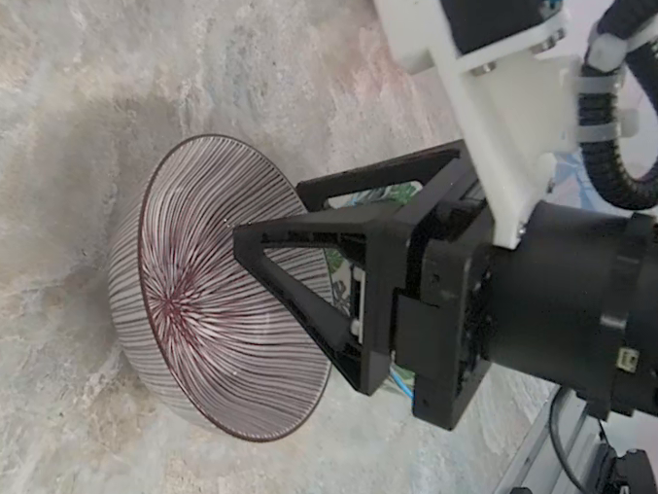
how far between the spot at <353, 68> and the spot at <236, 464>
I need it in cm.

30.0 centimetres.

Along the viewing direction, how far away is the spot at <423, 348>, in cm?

23.9 centimetres.

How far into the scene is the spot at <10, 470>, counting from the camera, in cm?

21.6 centimetres.

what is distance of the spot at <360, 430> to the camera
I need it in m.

0.401 metres.

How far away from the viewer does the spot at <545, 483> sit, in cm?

58.3 centimetres.

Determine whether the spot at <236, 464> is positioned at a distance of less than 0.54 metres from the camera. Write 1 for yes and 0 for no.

1

